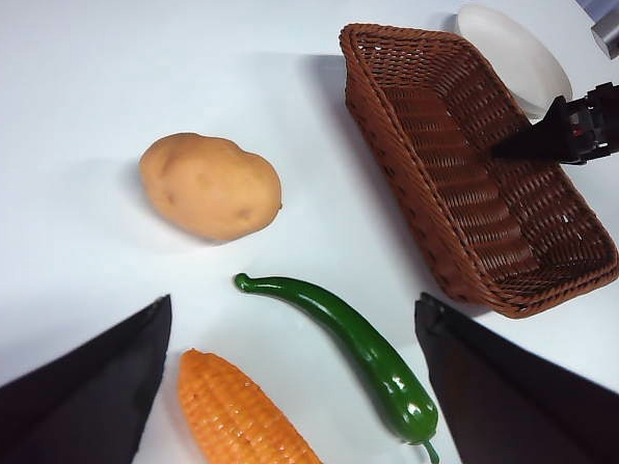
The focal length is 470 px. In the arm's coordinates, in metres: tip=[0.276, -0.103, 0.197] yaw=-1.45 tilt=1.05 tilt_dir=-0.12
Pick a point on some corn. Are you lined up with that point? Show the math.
Corn: at (240, 417)
Going straight down, the gripper lands at: (188, 422)
Offset right in the image: about 0.022 m
Offset up in the image: about 0.001 m
Image right, in the arm's axes = (cos(yaw), sin(yaw)) = (cos(-1.45), sin(-1.45)) = (0.121, -0.993)
Image up, in the arm's axes = (-sin(yaw), cos(yaw)) = (0.993, 0.121)
Move = offset right * image right + offset up * image up = 0.022 * (0.121, -0.993) + 0.001 * (0.993, 0.121) = (0.004, -0.022) m
New position = tip + move = (0.276, -0.103) + (0.004, -0.022) = (0.280, -0.125) m
Length of the move = sqrt(0.004^2 + (-0.022)^2) = 0.022 m
Lined up (within 0.02 m)? 0.022 >= 0.02, so no
